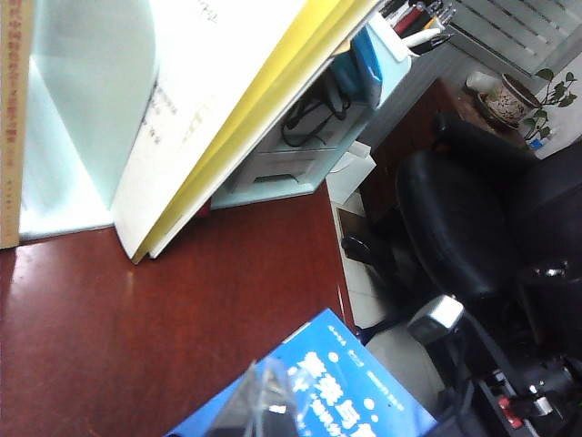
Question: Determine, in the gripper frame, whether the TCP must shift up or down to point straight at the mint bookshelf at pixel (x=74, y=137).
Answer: down

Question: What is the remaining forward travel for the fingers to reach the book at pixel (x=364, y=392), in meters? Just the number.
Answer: 0.158

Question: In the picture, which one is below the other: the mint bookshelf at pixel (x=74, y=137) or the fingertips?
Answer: the fingertips

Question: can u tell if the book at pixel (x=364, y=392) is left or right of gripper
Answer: right

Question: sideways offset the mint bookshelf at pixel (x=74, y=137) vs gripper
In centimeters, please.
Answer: 18.4 left

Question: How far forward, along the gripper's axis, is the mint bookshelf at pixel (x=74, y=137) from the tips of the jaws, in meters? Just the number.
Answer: 0.276

